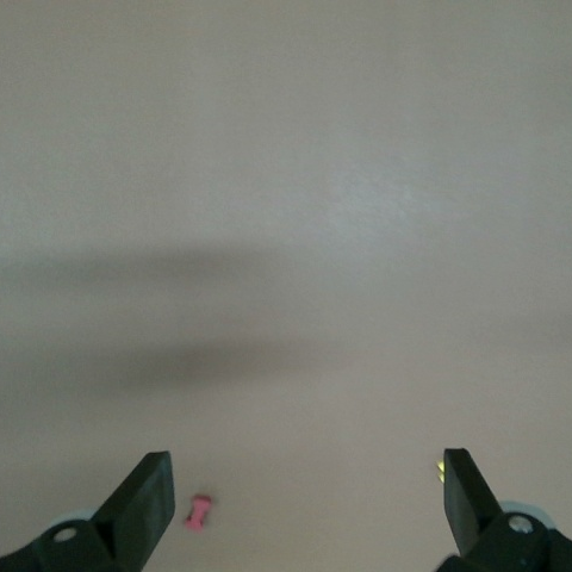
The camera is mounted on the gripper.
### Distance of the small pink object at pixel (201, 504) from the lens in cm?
It's roughly 43.1 cm from the lens.

